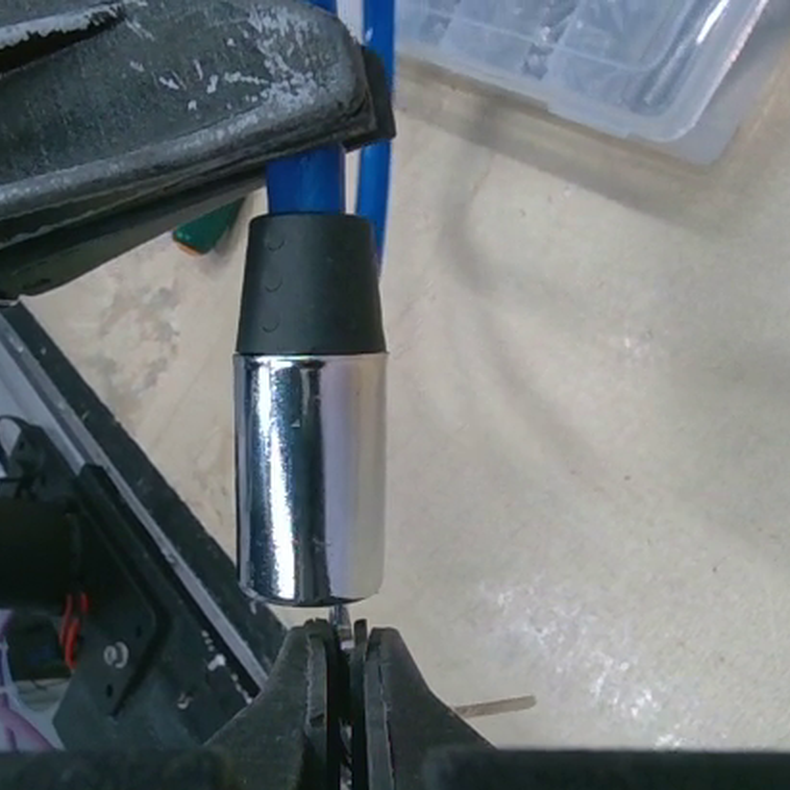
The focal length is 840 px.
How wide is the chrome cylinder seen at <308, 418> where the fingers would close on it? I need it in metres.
0.022 metres wide.
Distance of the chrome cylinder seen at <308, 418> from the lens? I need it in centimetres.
It's about 12.0 centimetres away.
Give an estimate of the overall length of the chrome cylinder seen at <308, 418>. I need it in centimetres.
around 3.7 centimetres
